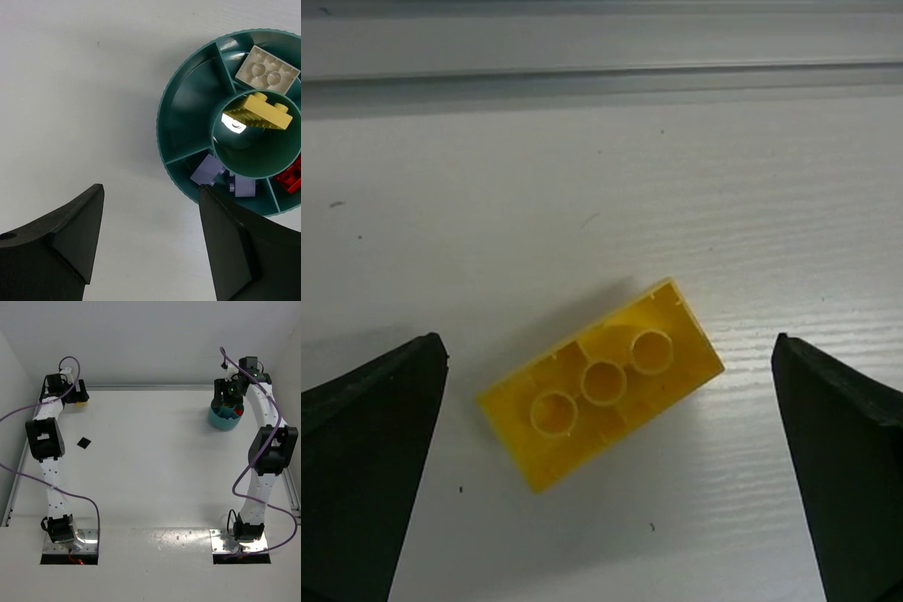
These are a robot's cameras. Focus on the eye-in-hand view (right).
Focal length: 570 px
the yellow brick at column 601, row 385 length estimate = 62 millimetres
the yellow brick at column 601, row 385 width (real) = 31 millimetres
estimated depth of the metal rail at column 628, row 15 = 191 millimetres
